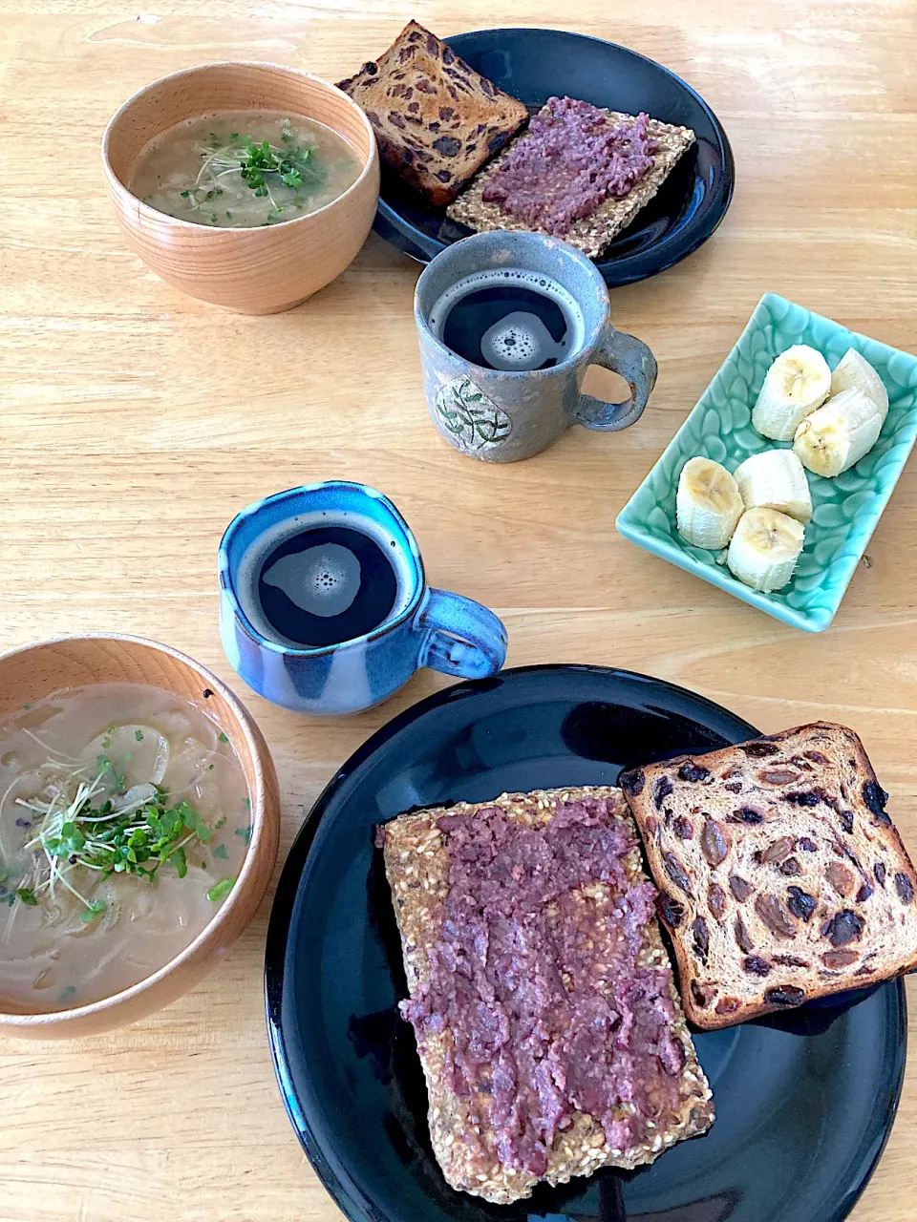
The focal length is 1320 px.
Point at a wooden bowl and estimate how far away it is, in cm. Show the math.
Pixel: (244, 251)
Endpoints: (134, 96), (339, 273)
Span in the image = √((339 − 134)² + (273 − 96)²) = 271 px
Actual span ≈ 13.3 cm
Depth = focal length × actual span / span in the image = 1320 × 13.3 / 271 = 64.8 cm
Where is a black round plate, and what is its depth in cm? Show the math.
Pixel: (603, 88)
Endpoints: (383, 169), (730, 161)
Span in the image = √((730 − 383)² + (169 − 161)²) = 347 px
Actual span ≈ 19.4 cm
Depth = focal length × actual span / span in the image = 1320 × 19.4 / 347 = 73.8 cm
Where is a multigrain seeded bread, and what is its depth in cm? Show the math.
Pixel: (454, 1109)
Endpoints: (443, 810), (571, 1176)
Span in the image = √((571 − 443)² + (1176 − 810)²) = 388 px
Actual span ≈ 14.7 cm
Depth = focal length × actual span / span in the image = 1320 × 14.7 / 388 = 50.0 cm
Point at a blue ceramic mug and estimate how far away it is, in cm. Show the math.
Pixel: (358, 657)
Endpoints: (219, 558), (498, 668)
Span in the image = √((498 − 219)² + (668 − 558)²) = 300 px
Actual span ≈ 12.4 cm
Depth = focal length × actual span / span in the image = 1320 × 12.4 / 300 = 54.6 cm
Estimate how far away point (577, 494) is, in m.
0.65
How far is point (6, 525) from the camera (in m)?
0.63
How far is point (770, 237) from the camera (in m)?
0.75
